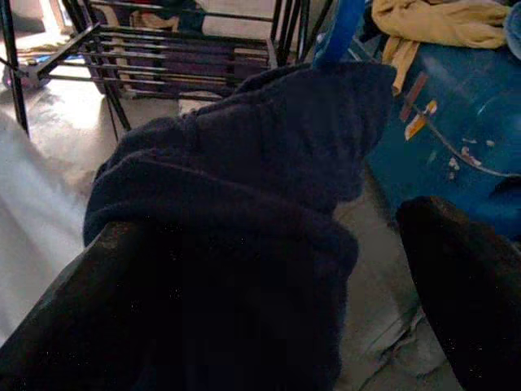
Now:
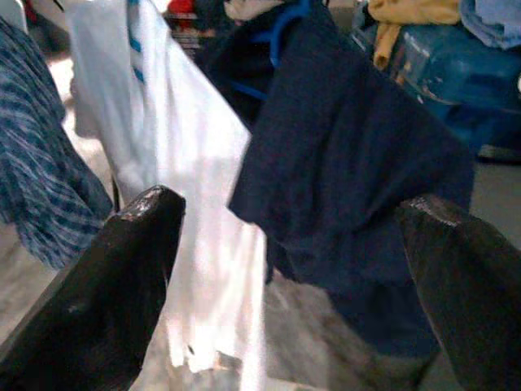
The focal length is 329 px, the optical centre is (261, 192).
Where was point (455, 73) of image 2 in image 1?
[512, 134]
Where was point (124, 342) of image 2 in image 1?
on the gripper
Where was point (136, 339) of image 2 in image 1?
on the gripper
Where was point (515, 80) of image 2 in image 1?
out of view
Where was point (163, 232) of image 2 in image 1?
on the gripper
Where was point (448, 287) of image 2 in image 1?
on the gripper
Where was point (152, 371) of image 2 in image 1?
out of view
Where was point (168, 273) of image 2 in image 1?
on the gripper
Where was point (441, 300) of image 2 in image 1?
on the gripper
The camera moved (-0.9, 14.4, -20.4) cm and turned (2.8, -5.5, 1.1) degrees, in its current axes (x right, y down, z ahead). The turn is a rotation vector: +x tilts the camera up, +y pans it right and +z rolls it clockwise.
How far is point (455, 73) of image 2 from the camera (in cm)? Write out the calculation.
Match in image 1: (512, 134)
Lens distortion: small
With the camera's turn undone = (512, 134) rotated by (-2.8, 5.5, -1.1) degrees = (563, 141)
Parallax in x = 563 - 455 = 108 px
Pixels from centre = 563 - 261 = 302 px
Depth = (focal length * move right - pixels from centre * move ahead) / parallax = (329 * (-0.9) - 302 * (-20.4)) / 108 = (-296.1 - (-6160.8)) / 108 = 5864.7 / 108 = 54.3 cm
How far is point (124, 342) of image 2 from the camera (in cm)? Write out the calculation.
Match in image 1: it moves with the camera, so can't triangulate
Depth by eye: about 6.5 cm
